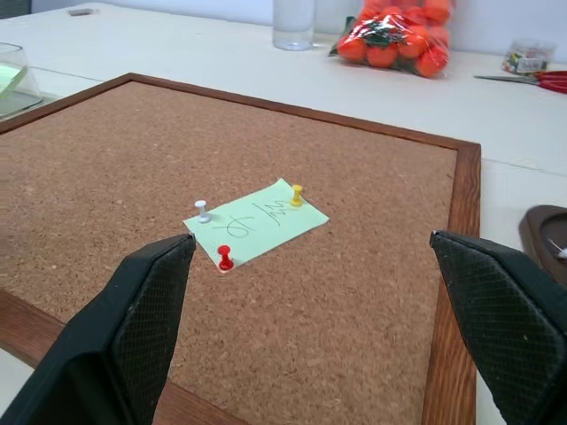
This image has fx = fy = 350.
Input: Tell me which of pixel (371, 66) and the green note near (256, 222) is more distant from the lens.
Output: Pixel (371, 66)
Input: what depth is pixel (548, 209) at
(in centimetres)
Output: 23.0 centimetres
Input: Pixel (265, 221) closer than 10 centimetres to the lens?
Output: No
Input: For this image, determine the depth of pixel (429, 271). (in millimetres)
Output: 184 millimetres
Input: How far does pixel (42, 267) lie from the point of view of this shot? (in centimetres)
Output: 18.2 centimetres
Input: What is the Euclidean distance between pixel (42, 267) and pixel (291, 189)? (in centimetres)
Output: 15.2 centimetres
